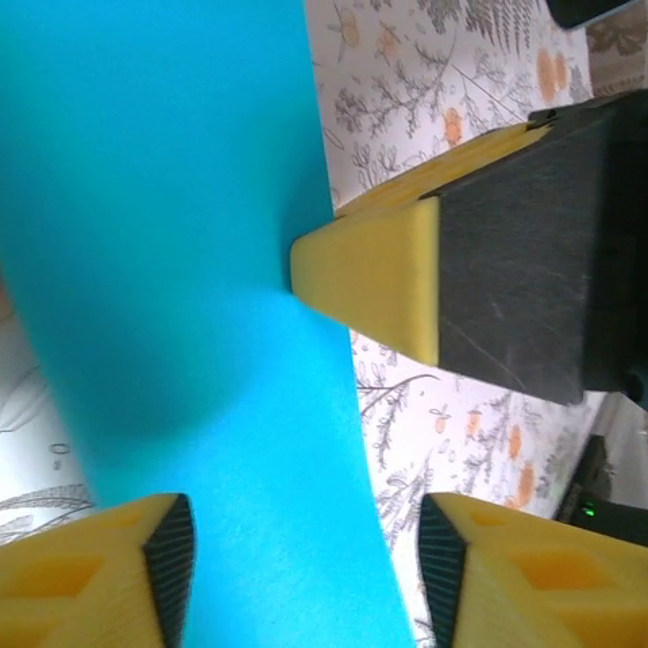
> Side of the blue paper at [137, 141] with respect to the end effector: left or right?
Left.
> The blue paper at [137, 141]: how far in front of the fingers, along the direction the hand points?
Approx. 5.4 cm.
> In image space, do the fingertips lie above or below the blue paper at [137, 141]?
Below.
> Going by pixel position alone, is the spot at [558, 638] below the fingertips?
Yes.
